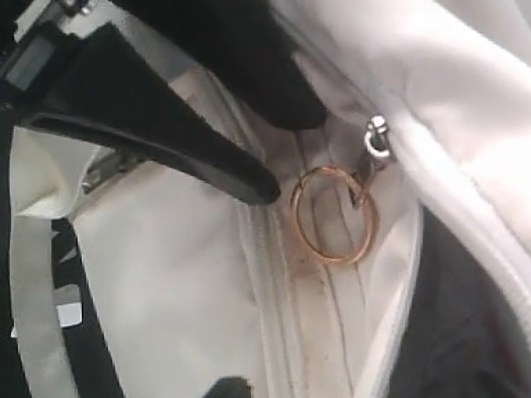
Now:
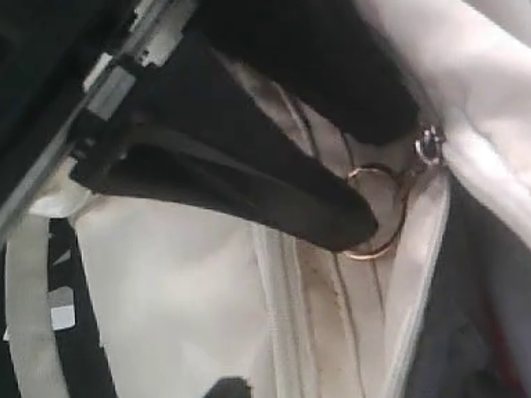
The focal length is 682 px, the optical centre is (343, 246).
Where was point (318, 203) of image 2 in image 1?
moved
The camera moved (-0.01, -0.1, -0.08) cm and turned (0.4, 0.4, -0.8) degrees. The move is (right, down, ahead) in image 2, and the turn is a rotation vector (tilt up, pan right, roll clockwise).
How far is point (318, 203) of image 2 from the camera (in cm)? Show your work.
Same point in image 1: it moved, so can't triangulate
Estimated depth ≈ 13.6 cm
